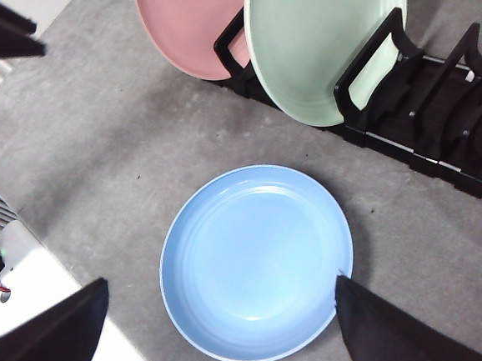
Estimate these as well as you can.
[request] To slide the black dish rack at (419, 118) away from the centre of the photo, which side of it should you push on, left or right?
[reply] left
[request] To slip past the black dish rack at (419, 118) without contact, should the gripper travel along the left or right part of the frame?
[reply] left
